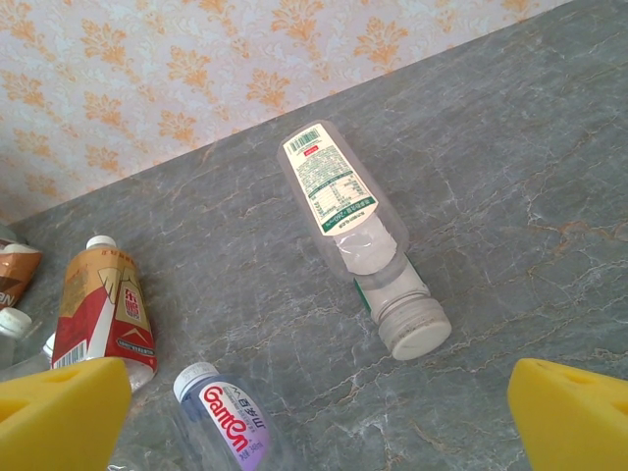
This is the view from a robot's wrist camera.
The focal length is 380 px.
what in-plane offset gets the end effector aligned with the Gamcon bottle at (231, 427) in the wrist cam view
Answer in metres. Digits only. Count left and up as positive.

0.050, -0.123

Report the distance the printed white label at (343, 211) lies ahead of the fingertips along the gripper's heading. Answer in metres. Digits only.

0.171

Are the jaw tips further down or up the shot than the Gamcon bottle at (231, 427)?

up

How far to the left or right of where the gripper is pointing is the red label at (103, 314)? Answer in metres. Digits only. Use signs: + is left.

0.178

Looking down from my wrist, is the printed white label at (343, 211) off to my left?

no

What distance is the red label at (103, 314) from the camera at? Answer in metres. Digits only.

0.315

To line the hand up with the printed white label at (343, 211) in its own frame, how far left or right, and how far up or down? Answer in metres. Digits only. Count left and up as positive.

-0.017, -0.029

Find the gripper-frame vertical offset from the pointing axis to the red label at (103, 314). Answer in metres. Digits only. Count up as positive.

-0.127

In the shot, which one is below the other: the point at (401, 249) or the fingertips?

the fingertips

